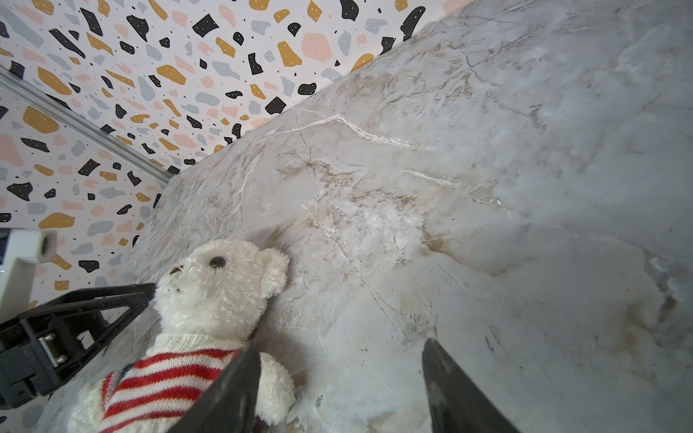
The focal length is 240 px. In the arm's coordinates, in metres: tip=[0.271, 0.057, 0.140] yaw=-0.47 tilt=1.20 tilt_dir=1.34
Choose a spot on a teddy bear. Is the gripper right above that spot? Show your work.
Teddy bear: pixel (215, 291)
Where the gripper would land: (428, 383)
Error right in the picture ≈ -0.189 m
Error up in the picture ≈ 0.082 m
Picture right, in the arm's axes = (cos(yaw), sin(yaw)) = (cos(-0.47), sin(-0.47)) = (0.892, -0.453)
Picture up, in the arm's axes = (-sin(yaw), cos(yaw)) = (0.453, 0.892)
Move = error right × picture right + error up × picture up = -0.189 × (0.892, -0.453) + 0.082 × (0.453, 0.892) = (-0.131, 0.159) m
Goal = tip + move = (0.271, 0.057) + (-0.131, 0.159) = (0.140, 0.216) m
Distance to move = √((-0.131)² + 0.159²) = 0.206 m
Lined up (within 0.02 m)? 0.206 ≥ 0.02, so no
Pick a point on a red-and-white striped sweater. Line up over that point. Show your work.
Red-and-white striped sweater: pixel (150, 391)
Where the gripper would land: (428, 383)
Error right in the picture ≈ -0.199 m
Error up in the picture ≈ -0.001 m
Picture right, in the arm's axes = (cos(yaw), sin(yaw)) = (cos(-0.47), sin(-0.47)) = (0.892, -0.453)
Picture up, in the arm's axes = (-sin(yaw), cos(yaw)) = (0.453, 0.892)
Move = error right × picture right + error up × picture up = -0.199 × (0.892, -0.453) + (-0.001) × (0.453, 0.892) = (-0.178, 0.089) m
Goal = tip + move = (0.271, 0.057) + (-0.178, 0.089) = (0.093, 0.146) m
Distance to move = √((-0.178)² + 0.089²) = 0.199 m
Lined up before moving (within 0.02 m)? 0.199 ≥ 0.02, so no
